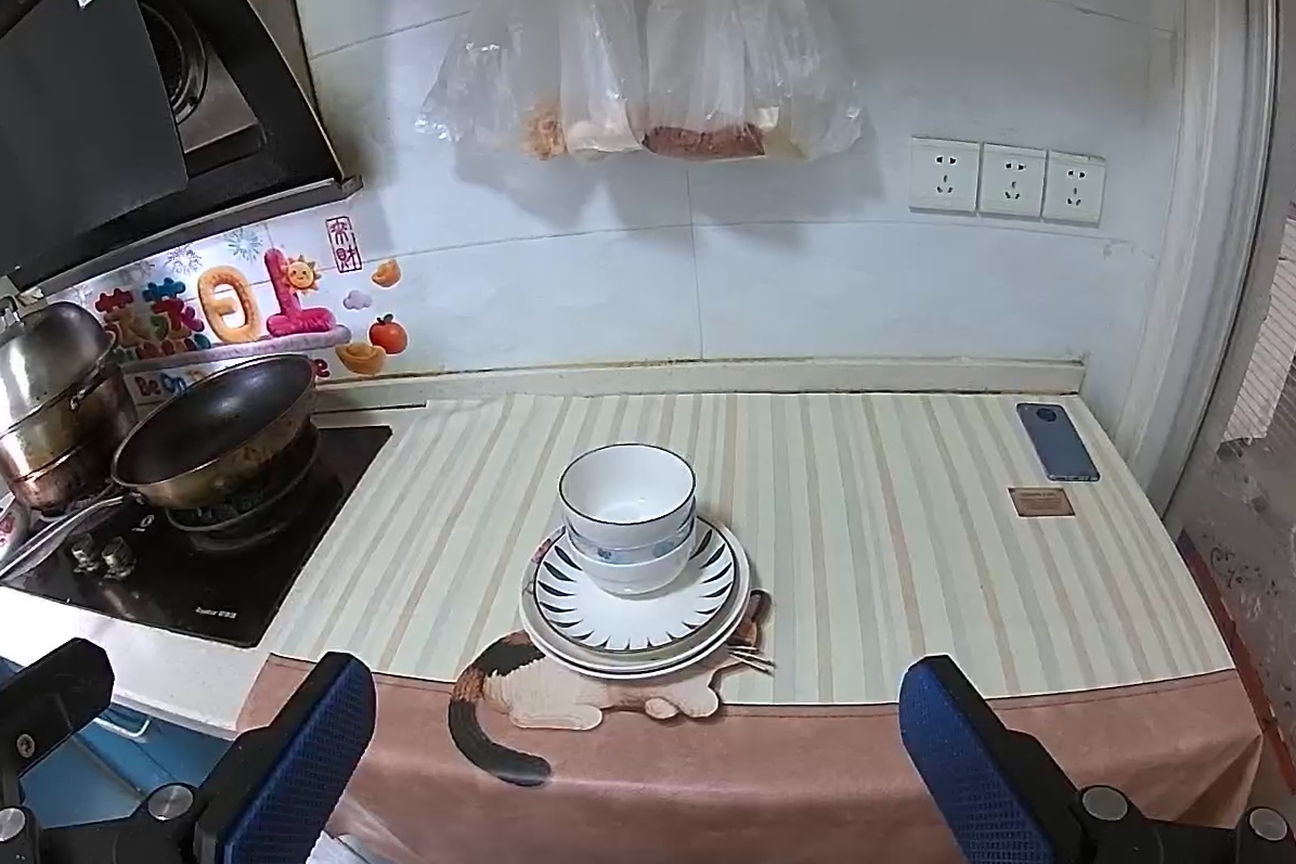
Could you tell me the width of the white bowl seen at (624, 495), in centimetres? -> 10.9cm
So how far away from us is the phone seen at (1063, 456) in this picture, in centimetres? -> 68.2cm
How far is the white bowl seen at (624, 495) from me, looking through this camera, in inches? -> 22.3in
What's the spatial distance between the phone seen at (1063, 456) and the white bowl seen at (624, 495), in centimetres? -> 53.6cm
